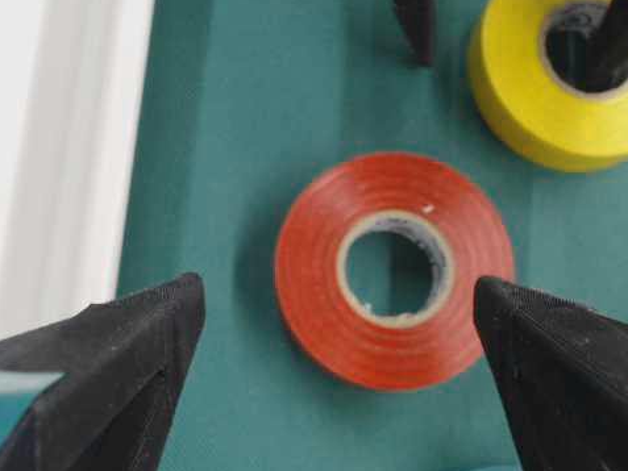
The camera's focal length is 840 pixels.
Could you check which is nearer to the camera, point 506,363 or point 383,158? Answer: point 506,363
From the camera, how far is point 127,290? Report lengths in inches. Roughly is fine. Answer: 10
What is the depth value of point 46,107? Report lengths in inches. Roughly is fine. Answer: 11
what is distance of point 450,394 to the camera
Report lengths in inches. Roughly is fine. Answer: 10
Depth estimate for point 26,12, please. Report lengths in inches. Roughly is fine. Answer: 11
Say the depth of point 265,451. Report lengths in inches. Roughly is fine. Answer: 10
